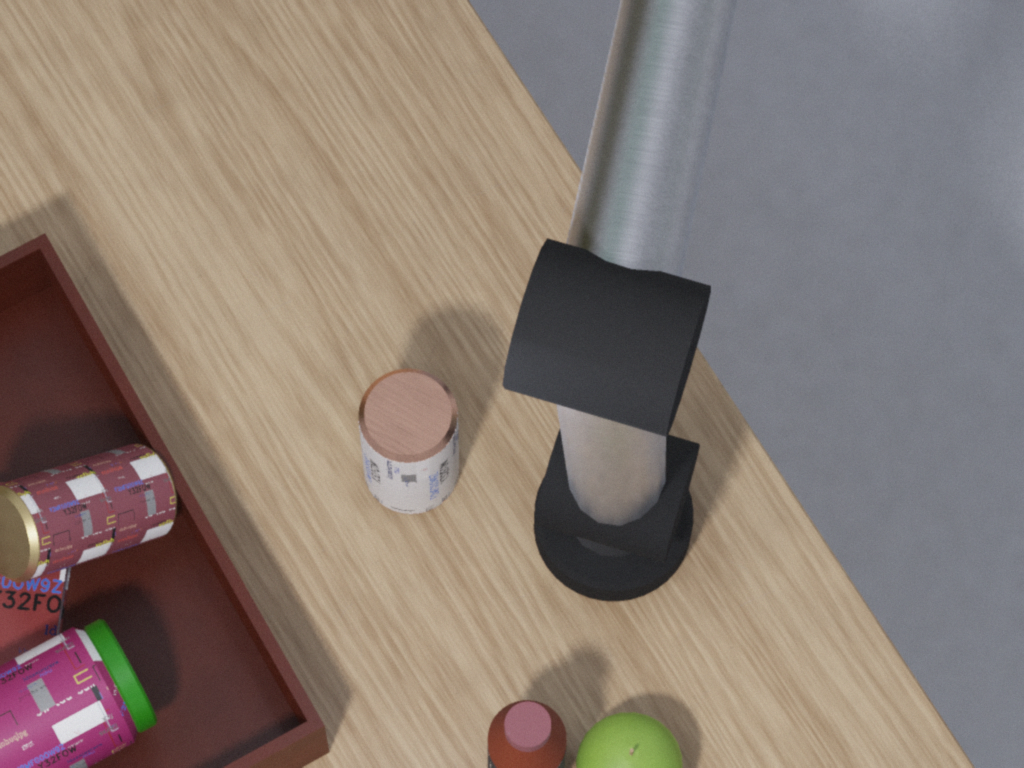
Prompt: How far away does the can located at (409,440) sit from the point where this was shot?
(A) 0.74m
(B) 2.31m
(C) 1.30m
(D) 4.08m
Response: (B)

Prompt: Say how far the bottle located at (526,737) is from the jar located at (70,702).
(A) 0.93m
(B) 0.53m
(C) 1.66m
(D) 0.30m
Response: (D)

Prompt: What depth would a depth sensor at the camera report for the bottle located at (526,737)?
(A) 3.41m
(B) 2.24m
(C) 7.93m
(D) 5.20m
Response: (B)

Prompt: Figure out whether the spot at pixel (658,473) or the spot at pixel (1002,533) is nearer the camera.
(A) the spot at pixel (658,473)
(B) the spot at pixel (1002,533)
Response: (A)

